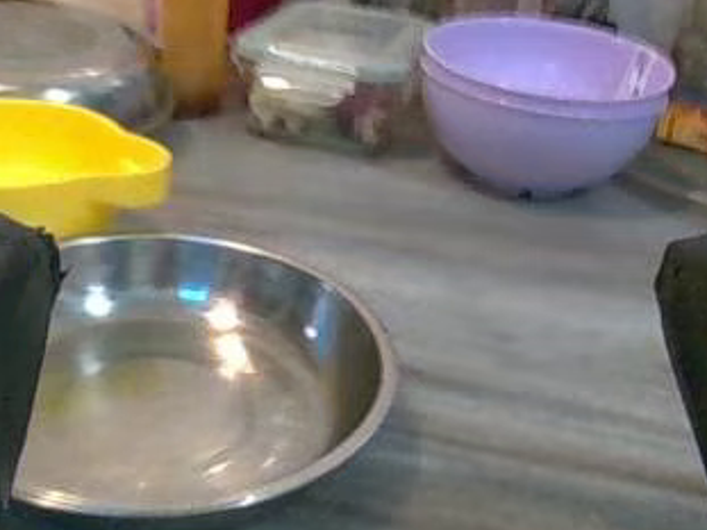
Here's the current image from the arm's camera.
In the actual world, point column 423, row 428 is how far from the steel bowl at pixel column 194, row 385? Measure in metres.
Approximately 0.079 m.
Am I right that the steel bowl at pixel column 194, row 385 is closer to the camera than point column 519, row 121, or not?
yep
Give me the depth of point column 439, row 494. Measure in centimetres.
It's 29.2 cm away.
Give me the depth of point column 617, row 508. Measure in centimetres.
The camera is 29.8 cm from point column 617, row 508.
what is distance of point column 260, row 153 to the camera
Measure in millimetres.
Around 527 mm.
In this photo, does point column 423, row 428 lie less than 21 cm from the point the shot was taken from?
nope
